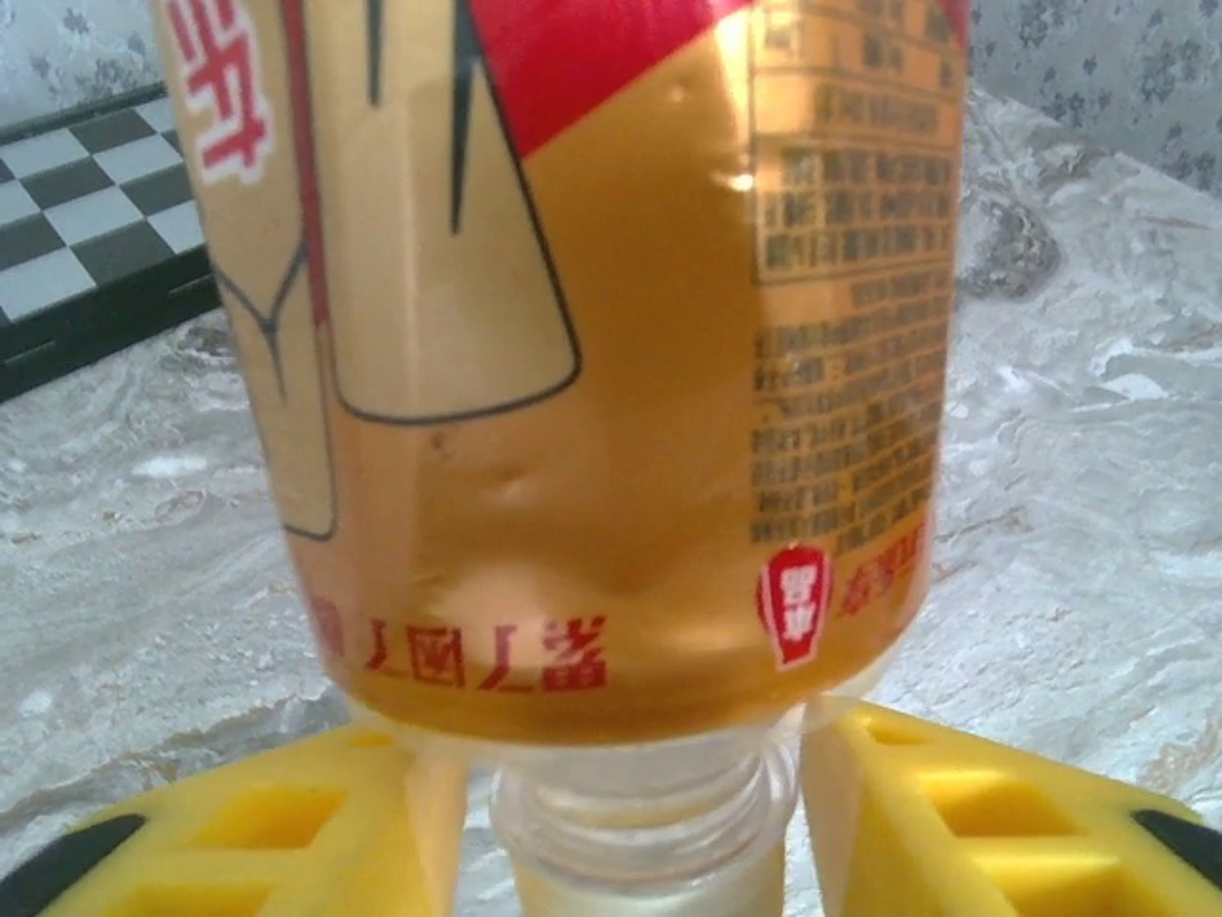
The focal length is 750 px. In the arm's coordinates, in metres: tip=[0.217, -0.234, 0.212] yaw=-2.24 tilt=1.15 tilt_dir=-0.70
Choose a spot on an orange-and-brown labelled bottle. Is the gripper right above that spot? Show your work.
Orange-and-brown labelled bottle: at (587, 277)
Where the gripper would land: (630, 741)
Error right in the picture ≈ -0.006 m
Error up in the picture ≈ 0.009 m
Picture right, in the arm's axes = (cos(yaw), sin(yaw)) = (cos(-2.24), sin(-2.24)) = (-0.620, -0.784)
Picture up, in the arm's axes = (-sin(yaw), cos(yaw)) = (0.784, -0.620)
Move = error right × picture right + error up × picture up = -0.006 × (-0.620, -0.784) + 0.009 × (0.784, -0.620) = (0.011, -0.001) m
New position = tip + move = (0.217, -0.234) + (0.011, -0.001) = (0.228, -0.235) m
Distance to move = √(0.011² + (-0.001)²) = 0.011 m
Lined up (within 0.02 m)? 0.011 < 0.02, so yes
